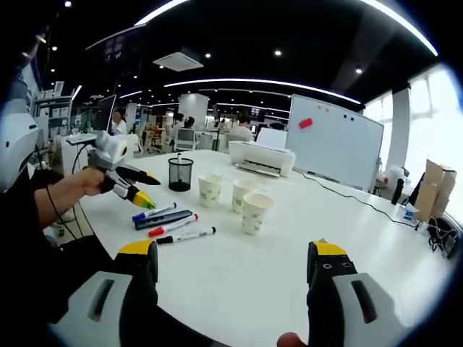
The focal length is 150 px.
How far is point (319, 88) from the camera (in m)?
3.054
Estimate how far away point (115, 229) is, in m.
0.249
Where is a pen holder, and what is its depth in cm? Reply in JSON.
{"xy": [181, 170], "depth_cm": 47.7}
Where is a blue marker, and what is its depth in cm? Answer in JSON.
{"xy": [148, 215], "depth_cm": 32.4}
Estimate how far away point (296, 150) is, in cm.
113.5
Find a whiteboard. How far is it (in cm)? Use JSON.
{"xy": [338, 148], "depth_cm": 99.4}
